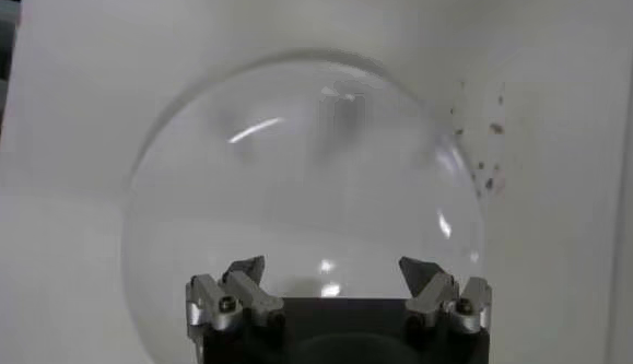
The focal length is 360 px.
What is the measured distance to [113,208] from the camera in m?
0.31

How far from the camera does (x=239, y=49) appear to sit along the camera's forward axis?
326mm

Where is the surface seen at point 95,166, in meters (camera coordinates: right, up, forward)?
(-0.192, 0.013, 0.310)

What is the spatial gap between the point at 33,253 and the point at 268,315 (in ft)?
0.90

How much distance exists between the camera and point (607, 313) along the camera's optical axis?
1.222 feet

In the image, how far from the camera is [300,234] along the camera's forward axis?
1.083 ft

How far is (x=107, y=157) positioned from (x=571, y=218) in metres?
0.45

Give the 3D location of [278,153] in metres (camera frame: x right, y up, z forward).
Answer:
(-0.035, 0.026, 0.325)

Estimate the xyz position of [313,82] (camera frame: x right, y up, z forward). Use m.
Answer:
(-0.003, 0.090, 0.322)

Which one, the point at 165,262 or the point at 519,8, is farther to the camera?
the point at 519,8

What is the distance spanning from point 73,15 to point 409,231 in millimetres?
359

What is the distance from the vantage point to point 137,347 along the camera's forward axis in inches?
12.40

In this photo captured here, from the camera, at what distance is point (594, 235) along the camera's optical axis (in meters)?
0.37

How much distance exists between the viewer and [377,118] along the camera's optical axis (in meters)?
0.33

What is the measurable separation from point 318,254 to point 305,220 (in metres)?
0.03

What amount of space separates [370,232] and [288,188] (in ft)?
0.29

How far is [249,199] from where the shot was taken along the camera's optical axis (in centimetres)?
32.3

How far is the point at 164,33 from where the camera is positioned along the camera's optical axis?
12.49 inches

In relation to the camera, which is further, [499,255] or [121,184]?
[499,255]

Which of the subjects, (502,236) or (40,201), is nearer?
(40,201)

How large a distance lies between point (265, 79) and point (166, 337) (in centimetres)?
23.8
